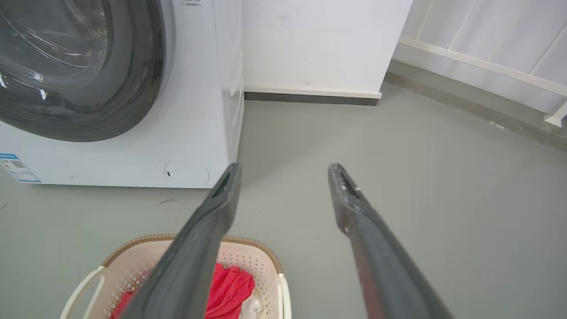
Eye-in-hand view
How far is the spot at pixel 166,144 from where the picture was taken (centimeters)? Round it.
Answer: 52 cm
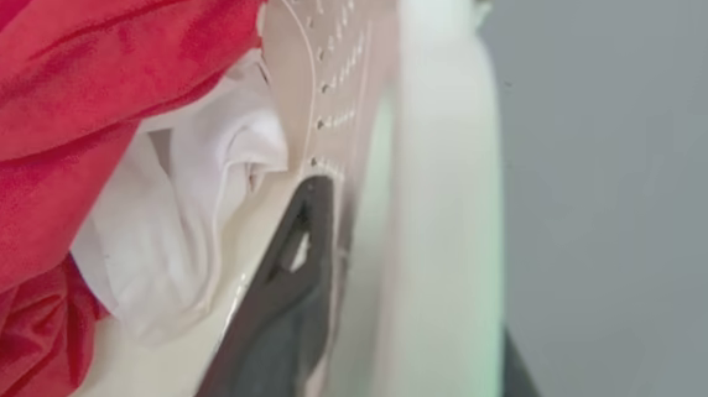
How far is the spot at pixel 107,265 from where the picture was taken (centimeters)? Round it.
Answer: 19 cm
